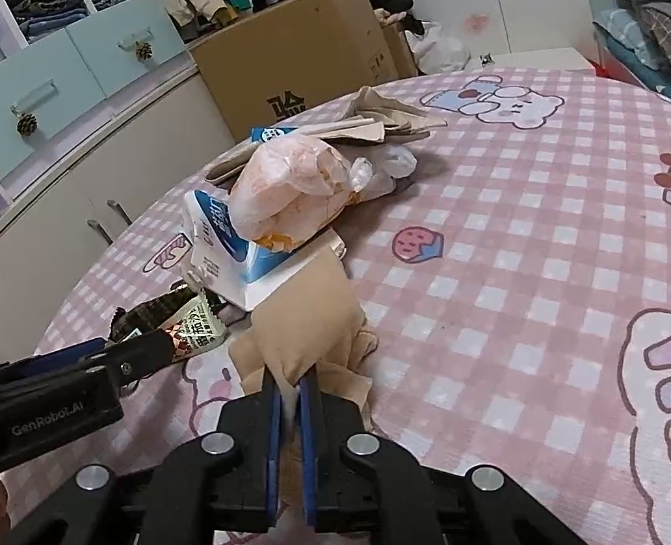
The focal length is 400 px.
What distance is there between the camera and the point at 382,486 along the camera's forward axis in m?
0.065

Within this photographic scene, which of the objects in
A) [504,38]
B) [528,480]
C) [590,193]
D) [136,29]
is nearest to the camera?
[528,480]

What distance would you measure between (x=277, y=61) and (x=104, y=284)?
2.684 feet

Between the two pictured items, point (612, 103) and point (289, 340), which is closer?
point (289, 340)

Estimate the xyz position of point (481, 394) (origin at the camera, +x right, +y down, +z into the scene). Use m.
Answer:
(0.053, 0.044, 0.134)

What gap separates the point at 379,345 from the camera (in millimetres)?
168

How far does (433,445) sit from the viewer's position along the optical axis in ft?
0.414

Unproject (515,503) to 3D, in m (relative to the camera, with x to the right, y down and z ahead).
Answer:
(0.034, 0.042, 0.059)

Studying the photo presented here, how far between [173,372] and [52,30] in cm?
102.0

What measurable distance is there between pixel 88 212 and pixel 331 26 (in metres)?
0.698

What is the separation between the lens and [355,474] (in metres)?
0.072

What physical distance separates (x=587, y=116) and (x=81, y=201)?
866mm

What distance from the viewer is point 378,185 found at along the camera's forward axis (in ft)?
0.751

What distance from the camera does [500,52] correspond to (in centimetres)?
131.0

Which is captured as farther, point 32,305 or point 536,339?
point 32,305

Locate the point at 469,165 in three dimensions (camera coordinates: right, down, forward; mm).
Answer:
(88, -68, 243)

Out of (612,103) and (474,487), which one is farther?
(612,103)

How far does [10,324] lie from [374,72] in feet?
3.341

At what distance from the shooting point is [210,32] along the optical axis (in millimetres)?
1145

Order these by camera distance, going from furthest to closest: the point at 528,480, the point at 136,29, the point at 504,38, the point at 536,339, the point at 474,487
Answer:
the point at 504,38, the point at 136,29, the point at 536,339, the point at 528,480, the point at 474,487

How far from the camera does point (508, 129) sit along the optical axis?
26.0 cm

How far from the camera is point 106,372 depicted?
0.385 ft

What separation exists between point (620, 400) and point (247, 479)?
0.123 m
